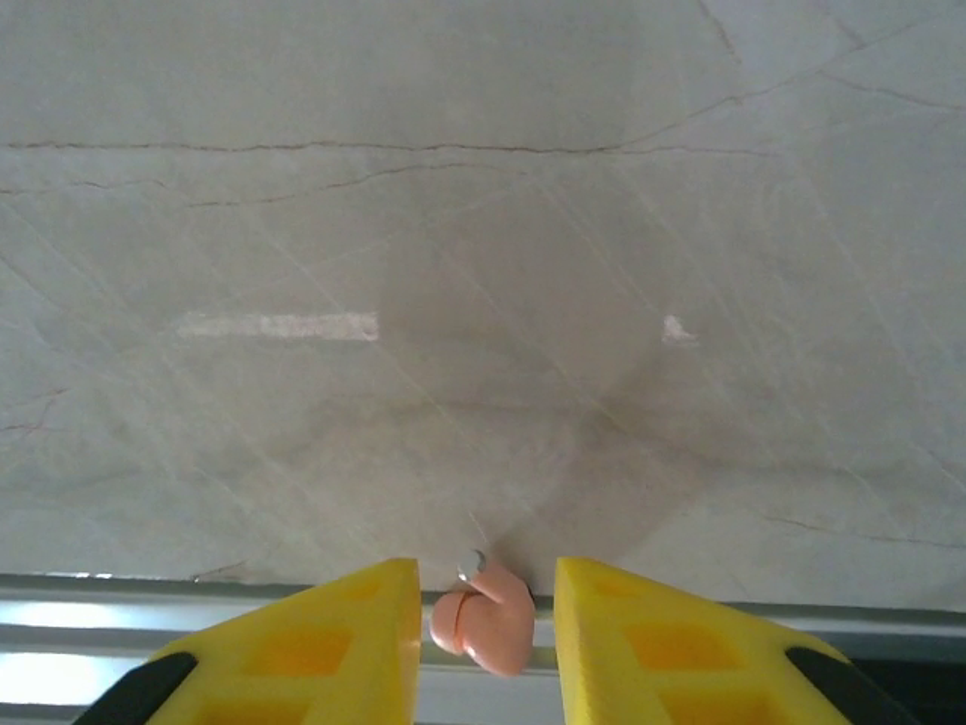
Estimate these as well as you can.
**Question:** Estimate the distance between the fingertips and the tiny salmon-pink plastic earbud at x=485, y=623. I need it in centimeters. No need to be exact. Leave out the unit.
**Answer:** 4

